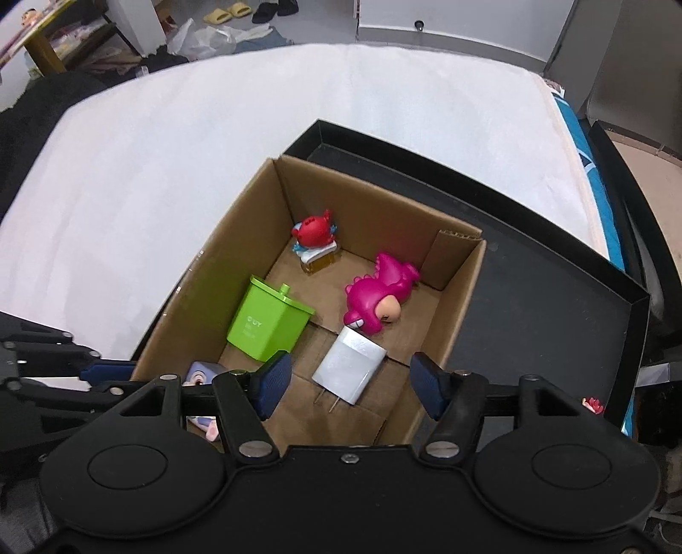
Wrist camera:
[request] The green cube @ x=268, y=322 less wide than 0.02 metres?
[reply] no
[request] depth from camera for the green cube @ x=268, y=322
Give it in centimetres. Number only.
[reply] 20.8
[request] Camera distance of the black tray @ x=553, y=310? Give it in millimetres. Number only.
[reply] 260
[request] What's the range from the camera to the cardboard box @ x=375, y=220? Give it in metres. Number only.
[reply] 0.216
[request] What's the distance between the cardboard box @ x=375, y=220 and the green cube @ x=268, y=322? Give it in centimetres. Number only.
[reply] 10.1
